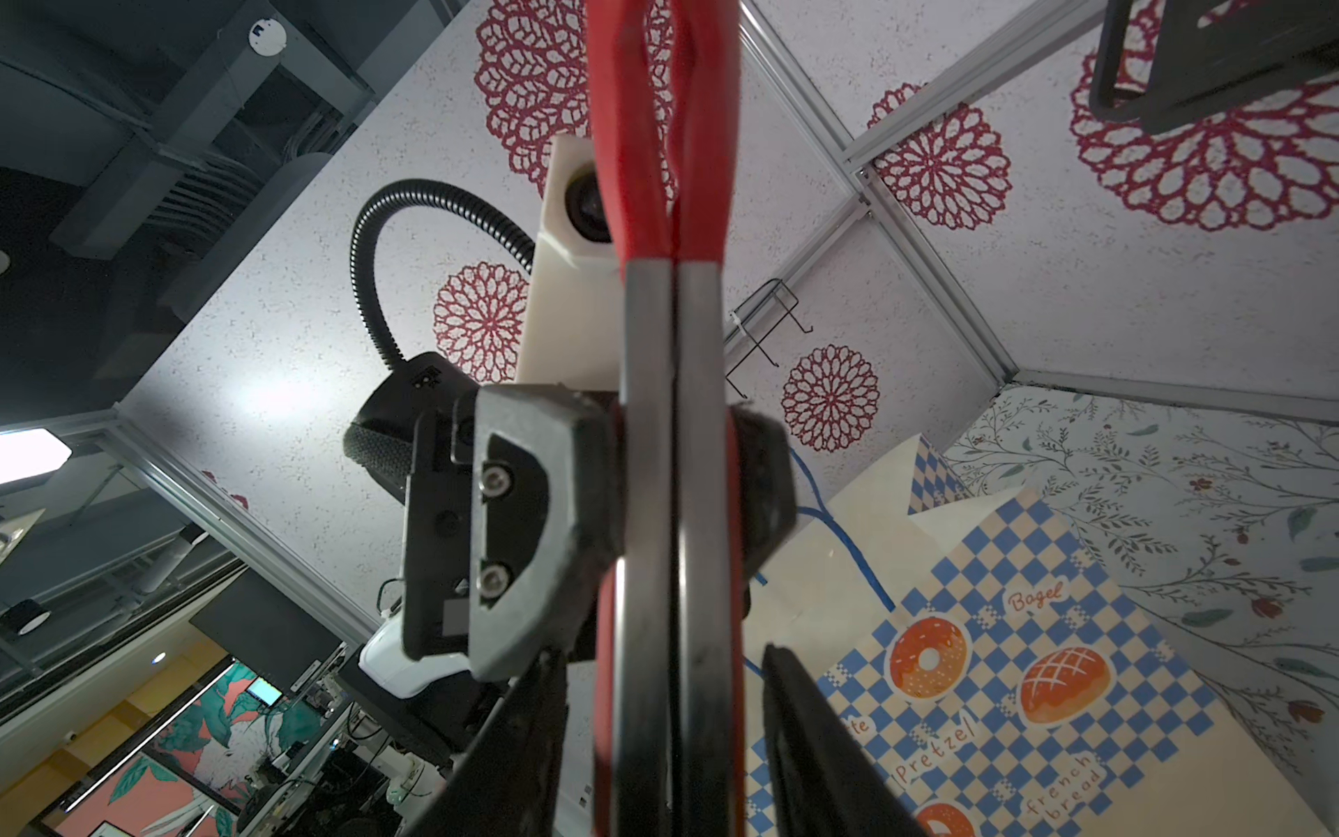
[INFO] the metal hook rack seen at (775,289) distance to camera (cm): 72.9
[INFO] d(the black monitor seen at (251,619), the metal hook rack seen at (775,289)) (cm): 102.4
